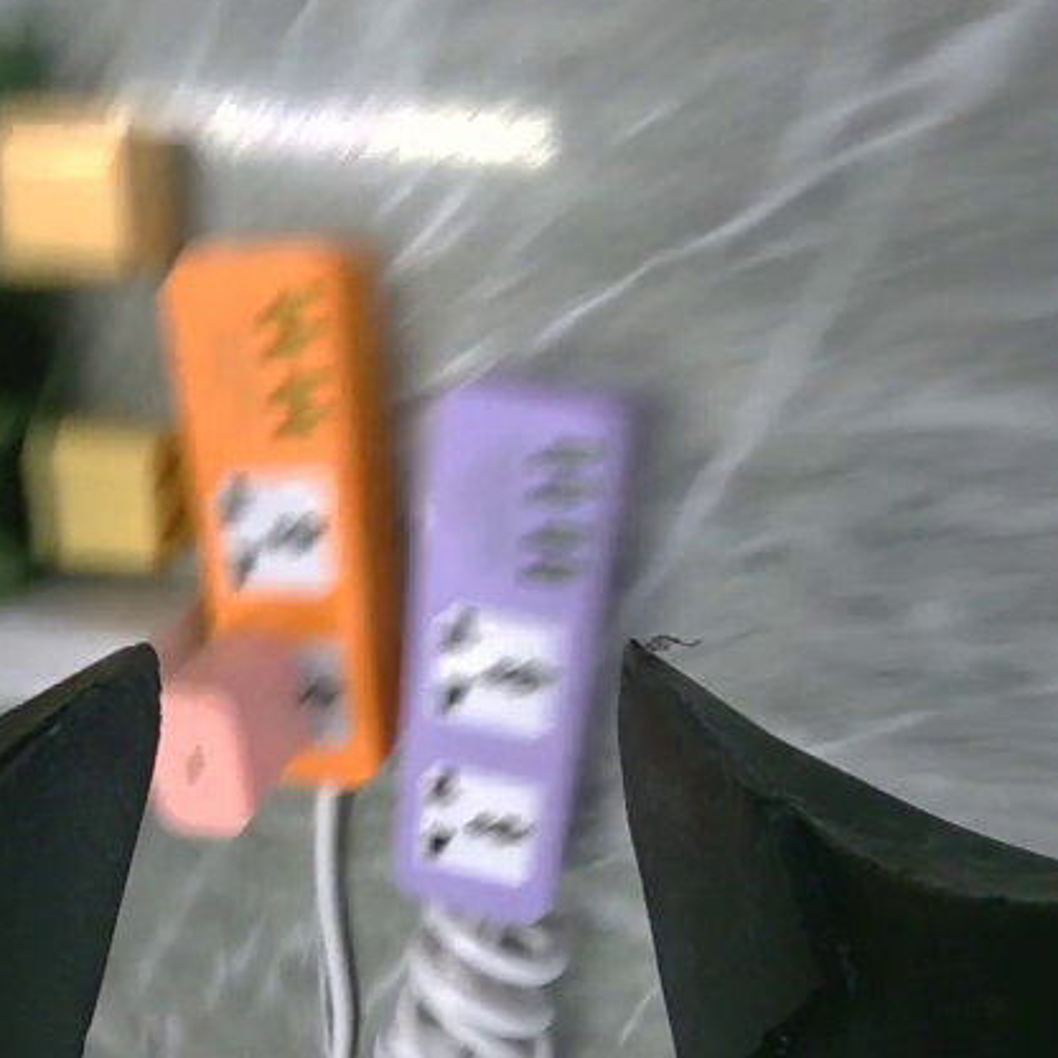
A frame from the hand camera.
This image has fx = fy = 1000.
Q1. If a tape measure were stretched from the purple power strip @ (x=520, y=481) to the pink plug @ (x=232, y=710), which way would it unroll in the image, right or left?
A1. left

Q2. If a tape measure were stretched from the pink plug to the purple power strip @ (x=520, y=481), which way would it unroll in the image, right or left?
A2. right

